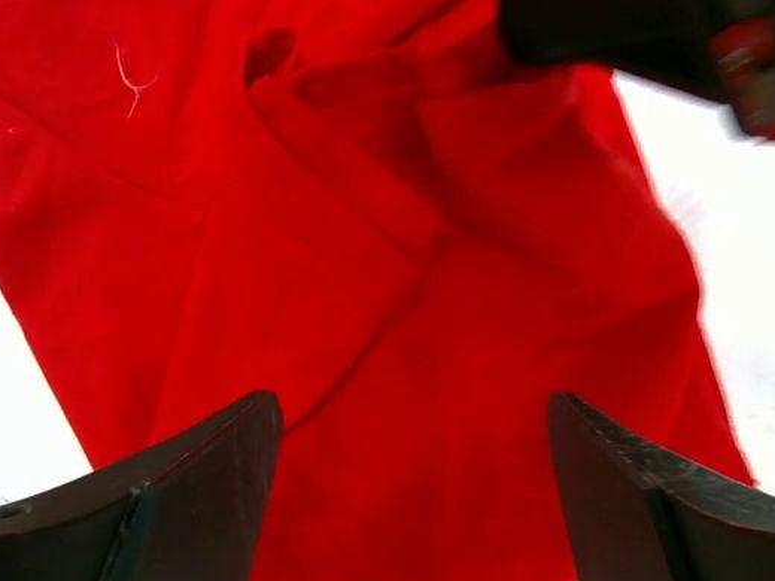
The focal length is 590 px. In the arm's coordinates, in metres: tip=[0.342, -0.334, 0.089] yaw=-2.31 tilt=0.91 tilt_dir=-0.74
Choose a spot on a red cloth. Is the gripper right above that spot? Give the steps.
Red cloth: pixel (453, 219)
Going straight down, the gripper lands at: (417, 390)
Gap right in the image ≈ 0.012 m
Gap up in the image ≈ 0.058 m
Image right, in the arm's axes = (cos(yaw), sin(yaw)) = (cos(-2.31), sin(-2.31)) = (-0.674, -0.739)
Image up, in the arm's axes = (-sin(yaw), cos(yaw)) = (0.739, -0.674)
Move = gap right × image right + gap up × image up = 0.012 × (-0.674, -0.739) + 0.058 × (0.739, -0.674) = (0.035, -0.048) m
Goal = tip + move = (0.342, -0.334) + (0.035, -0.048) = (0.377, -0.382) m
Length of the move = √(0.035² + (-0.048)²) = 0.059 m
Lined up (within 0.02 m)? 0.059 ≥ 0.02, so no
